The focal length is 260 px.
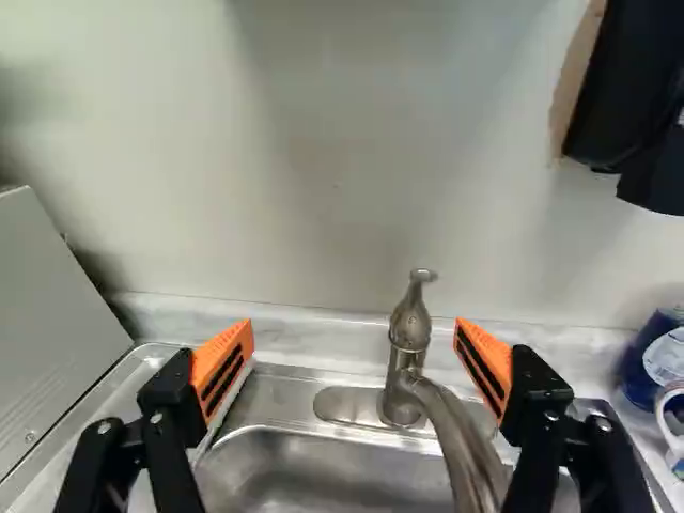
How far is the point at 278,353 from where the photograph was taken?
46.8cm

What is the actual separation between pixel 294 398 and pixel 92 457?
13.70 inches

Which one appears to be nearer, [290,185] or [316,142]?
[316,142]

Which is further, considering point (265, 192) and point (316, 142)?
point (265, 192)

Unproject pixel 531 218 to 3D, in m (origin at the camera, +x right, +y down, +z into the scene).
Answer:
(0.218, -0.059, 0.308)

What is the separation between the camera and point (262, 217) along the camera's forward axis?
0.358 metres

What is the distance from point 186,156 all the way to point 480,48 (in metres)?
0.349

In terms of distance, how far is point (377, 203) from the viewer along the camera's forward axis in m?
0.324

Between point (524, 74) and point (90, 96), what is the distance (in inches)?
19.17

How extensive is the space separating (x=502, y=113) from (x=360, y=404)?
0.413 meters

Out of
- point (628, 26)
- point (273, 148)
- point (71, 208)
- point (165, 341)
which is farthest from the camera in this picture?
point (165, 341)

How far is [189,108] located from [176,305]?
32.9 centimetres

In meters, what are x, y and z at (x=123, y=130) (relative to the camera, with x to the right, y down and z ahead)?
(-0.290, -0.173, 0.316)

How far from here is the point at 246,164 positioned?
319mm

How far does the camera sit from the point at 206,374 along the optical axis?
0.407 ft

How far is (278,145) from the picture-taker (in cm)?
30.2

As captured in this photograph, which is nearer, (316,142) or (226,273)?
(316,142)

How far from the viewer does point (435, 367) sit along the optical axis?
431mm

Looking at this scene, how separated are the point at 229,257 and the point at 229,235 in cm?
4.0

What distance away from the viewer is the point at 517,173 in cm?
28.4

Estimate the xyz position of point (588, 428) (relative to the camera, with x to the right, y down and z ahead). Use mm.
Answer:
(97, 66, 101)

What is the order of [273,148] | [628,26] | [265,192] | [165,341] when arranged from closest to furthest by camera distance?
[628,26] → [273,148] → [265,192] → [165,341]

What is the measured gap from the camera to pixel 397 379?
1.009 feet
